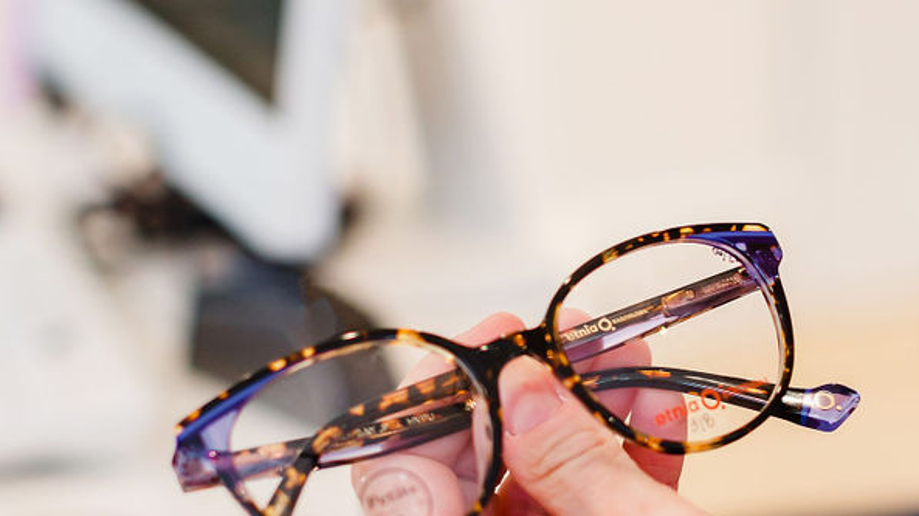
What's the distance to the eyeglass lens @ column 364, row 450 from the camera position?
22.2 inches
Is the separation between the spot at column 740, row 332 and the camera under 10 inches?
no
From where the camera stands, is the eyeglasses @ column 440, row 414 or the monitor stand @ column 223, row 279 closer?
the eyeglasses
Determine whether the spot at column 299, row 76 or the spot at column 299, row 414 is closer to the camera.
the spot at column 299, row 414
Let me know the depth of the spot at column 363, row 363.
22.8 inches
